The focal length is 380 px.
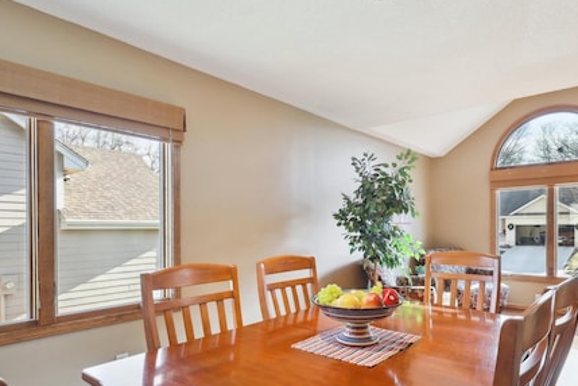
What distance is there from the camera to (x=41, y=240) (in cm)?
218

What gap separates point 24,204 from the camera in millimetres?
2188

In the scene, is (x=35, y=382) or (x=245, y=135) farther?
(x=245, y=135)

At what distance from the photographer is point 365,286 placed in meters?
4.47

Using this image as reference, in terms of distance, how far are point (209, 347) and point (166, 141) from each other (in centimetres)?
167

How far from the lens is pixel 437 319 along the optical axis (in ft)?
5.73

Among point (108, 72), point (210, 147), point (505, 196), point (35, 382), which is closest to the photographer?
point (35, 382)

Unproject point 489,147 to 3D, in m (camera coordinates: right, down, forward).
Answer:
(3.19, -0.70, 5.96)

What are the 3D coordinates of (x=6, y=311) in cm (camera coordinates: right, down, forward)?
(-147, 63, 209)

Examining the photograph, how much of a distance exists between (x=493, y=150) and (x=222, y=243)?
485cm

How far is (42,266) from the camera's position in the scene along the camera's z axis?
2176 millimetres

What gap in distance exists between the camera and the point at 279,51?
8.48 ft

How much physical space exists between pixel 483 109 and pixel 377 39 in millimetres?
3947

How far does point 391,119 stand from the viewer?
13.2 ft

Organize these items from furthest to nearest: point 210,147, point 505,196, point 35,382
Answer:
point 505,196, point 210,147, point 35,382

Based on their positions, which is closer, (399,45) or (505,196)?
(399,45)

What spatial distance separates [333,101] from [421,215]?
3.34m

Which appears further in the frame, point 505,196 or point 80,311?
point 505,196

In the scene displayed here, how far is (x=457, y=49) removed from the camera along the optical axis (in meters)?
2.43

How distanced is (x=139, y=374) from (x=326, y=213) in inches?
117

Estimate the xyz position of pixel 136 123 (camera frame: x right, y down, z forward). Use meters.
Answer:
(-0.95, -0.42, 2.56)

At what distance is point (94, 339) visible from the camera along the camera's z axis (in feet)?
7.54

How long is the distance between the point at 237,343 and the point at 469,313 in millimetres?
1178
